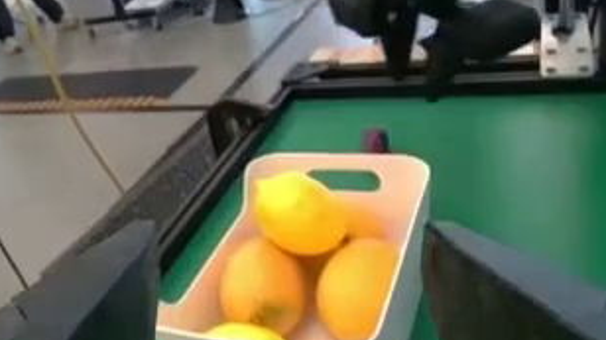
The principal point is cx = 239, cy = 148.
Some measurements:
- With axes x right, y down, z forward, give the vector in centimeters that goes from the camera to the yellow lemon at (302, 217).
= (4.0, 4.5, 41.1)
